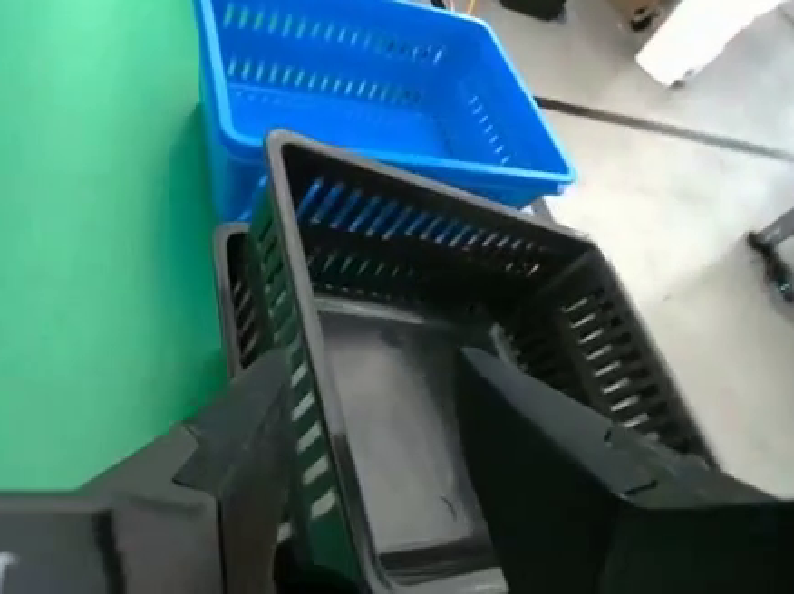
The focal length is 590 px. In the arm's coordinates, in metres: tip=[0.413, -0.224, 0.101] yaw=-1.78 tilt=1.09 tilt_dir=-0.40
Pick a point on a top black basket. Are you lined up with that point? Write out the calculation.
Top black basket: pixel (461, 305)
Where the gripper would land, going straight down: (345, 404)
Gap right in the image ≈ 0.078 m
Gap up in the image ≈ 0.088 m
Image right, in the arm's axes = (cos(yaw), sin(yaw)) = (cos(-1.78), sin(-1.78)) = (-0.208, -0.978)
Image up, in the arm's axes = (-sin(yaw), cos(yaw)) = (0.978, -0.208)
Move = gap right × image right + gap up × image up = 0.078 × (-0.208, -0.978) + 0.088 × (0.978, -0.208) = (0.070, -0.095) m
Goal = tip + move = (0.413, -0.224) + (0.070, -0.095) = (0.483, -0.319) m
Distance to move = √(0.070² + (-0.095)²) = 0.118 m
Lined up (within 0.02 m)? 0.118 ≥ 0.02, so no
